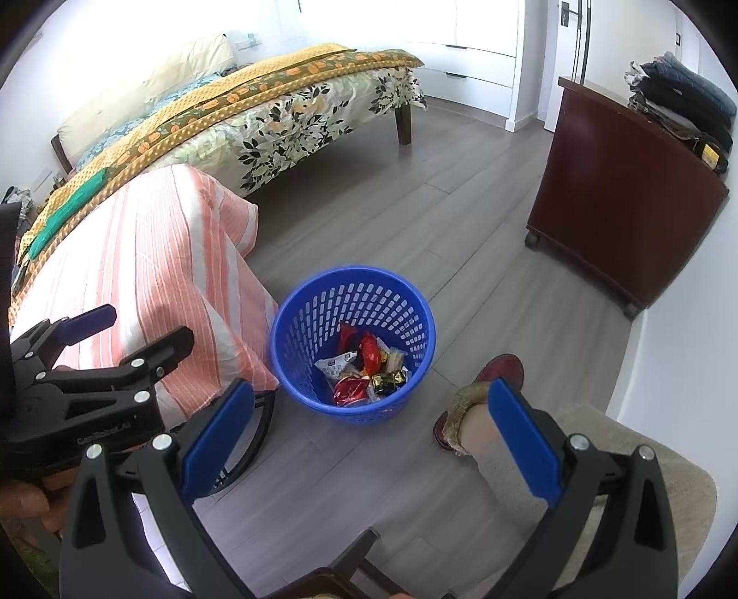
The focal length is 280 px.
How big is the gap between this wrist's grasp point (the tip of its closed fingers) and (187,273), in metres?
0.258

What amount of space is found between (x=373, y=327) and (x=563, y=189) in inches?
25.14

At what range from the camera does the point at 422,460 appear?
53.2cm

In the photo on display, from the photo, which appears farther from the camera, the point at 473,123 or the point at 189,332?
the point at 473,123

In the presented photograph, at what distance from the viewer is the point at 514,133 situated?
4.377ft

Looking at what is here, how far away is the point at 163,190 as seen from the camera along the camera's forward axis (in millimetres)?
362

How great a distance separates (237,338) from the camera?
31.6 cm

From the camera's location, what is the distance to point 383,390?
0.534 meters

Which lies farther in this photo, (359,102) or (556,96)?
(556,96)

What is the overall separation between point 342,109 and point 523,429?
1085 mm

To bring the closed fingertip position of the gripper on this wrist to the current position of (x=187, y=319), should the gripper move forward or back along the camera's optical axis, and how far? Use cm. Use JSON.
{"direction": "forward", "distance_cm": 12.5}

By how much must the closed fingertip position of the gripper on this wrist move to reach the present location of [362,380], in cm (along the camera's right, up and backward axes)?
(-1.3, -10.5, -39.2)

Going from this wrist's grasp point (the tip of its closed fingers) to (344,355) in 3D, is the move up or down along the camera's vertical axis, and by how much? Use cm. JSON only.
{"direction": "down", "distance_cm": 7.0}

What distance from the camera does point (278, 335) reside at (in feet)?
1.449

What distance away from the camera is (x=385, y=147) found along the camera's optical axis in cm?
126.2

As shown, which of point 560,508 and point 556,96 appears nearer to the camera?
point 560,508

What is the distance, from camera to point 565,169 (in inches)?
21.57

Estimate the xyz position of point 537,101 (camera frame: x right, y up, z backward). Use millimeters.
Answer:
(1190, 1434, -1340)

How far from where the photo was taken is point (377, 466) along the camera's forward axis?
1.754 ft

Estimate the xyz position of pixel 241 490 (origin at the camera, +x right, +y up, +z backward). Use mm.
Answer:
(-298, -437, -514)

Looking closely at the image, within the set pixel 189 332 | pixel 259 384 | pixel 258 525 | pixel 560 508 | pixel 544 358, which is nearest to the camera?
pixel 560 508

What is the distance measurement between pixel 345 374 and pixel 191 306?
37.6cm

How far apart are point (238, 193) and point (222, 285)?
0.573 meters

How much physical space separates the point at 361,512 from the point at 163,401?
0.469 meters

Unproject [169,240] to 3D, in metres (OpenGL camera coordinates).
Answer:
(-0.234, 0.076, -0.267)

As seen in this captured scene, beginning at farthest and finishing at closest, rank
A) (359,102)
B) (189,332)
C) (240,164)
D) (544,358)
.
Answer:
(359,102) → (240,164) → (544,358) → (189,332)

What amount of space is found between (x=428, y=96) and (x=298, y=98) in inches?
53.30
